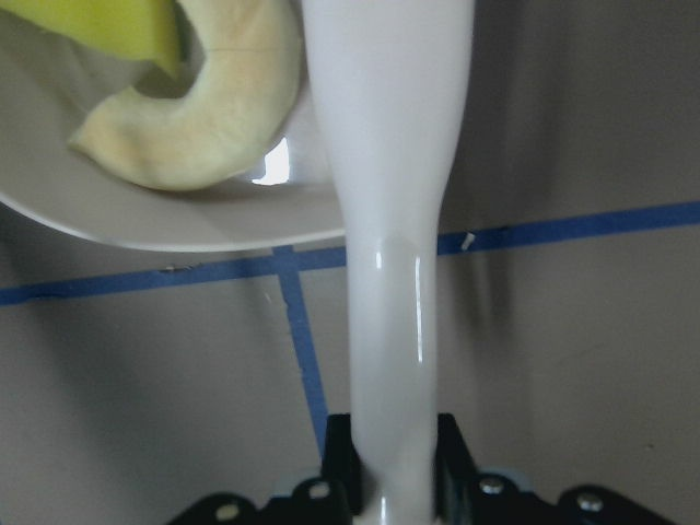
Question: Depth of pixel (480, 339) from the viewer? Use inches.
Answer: 9.3 in from the camera.

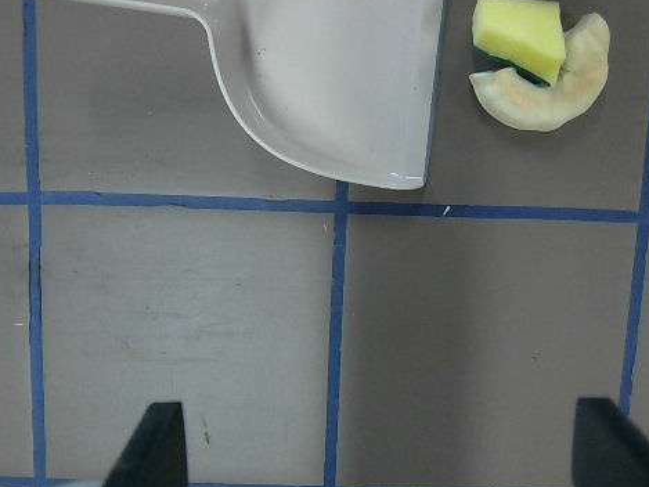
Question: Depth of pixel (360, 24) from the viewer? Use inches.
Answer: 19.0 in from the camera.

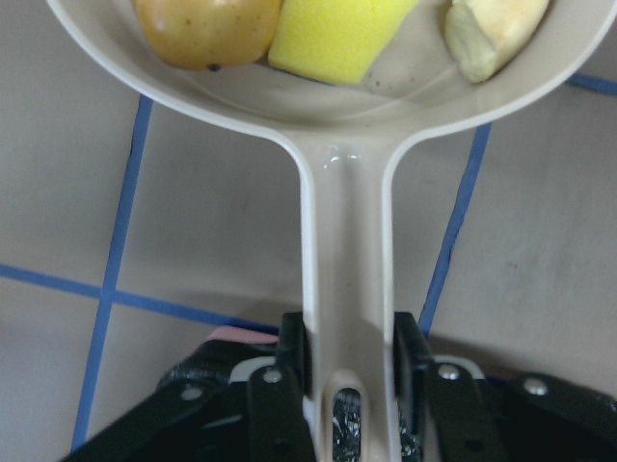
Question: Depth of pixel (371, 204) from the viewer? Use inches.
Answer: 5.9 in from the camera.

